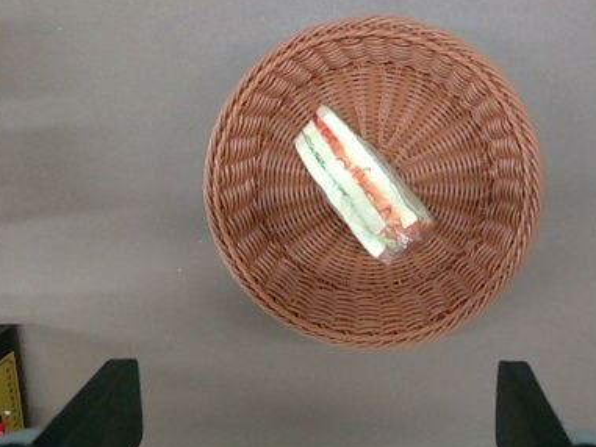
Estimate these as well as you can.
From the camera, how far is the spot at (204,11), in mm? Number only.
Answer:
559
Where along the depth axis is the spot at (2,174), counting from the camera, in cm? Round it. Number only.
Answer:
62
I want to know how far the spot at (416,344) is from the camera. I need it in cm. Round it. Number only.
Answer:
55
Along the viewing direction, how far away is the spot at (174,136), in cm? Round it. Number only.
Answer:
59
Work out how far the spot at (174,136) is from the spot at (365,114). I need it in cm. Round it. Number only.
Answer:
18
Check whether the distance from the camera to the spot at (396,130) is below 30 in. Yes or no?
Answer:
yes
